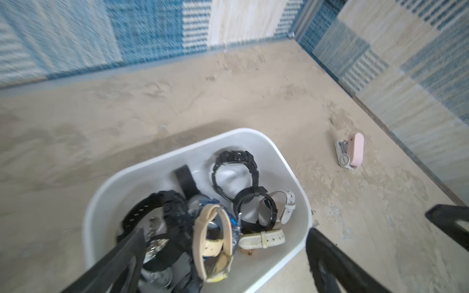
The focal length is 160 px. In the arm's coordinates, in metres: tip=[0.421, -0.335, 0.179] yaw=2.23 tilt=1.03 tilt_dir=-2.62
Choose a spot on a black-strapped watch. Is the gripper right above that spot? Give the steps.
Black-strapped watch: at (235, 157)
Going straight down, the gripper lands at: (206, 241)
Offset right in the picture ≈ 0.036 m
Offset up in the picture ≈ 0.100 m
Picture right, in the arm's axes = (cos(yaw), sin(yaw)) = (cos(2.23), sin(2.23)) = (-0.612, 0.790)
Picture up, in the arm's axes = (-sin(yaw), cos(yaw)) = (-0.790, -0.612)
Move = offset right × picture right + offset up × picture up = 0.036 × (-0.612, 0.790) + 0.100 × (-0.790, -0.612) = (-0.101, -0.033) m
Target = tip + move = (0.421, -0.335) + (-0.101, -0.033) = (0.320, -0.368) m
Distance to move = √((-0.101)² + (-0.033)²) = 0.106 m
Lined up (within 0.02 m)? 0.106 ≥ 0.02, so no
